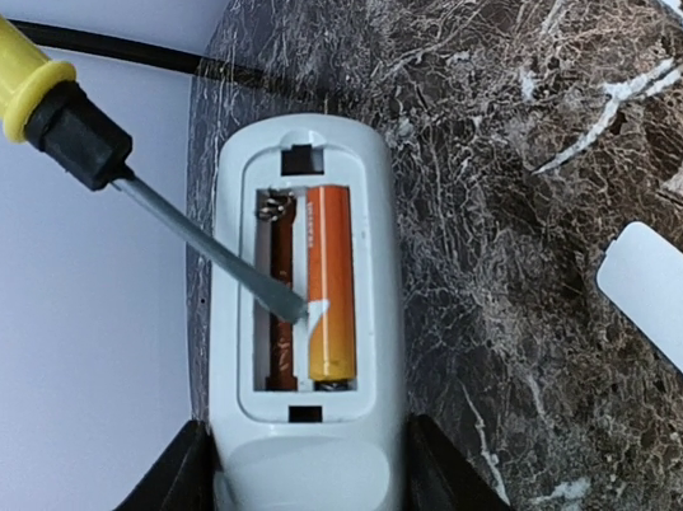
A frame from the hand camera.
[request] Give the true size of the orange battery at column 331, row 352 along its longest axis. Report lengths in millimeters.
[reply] 42 mm
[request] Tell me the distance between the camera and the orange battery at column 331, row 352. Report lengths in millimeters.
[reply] 84 mm
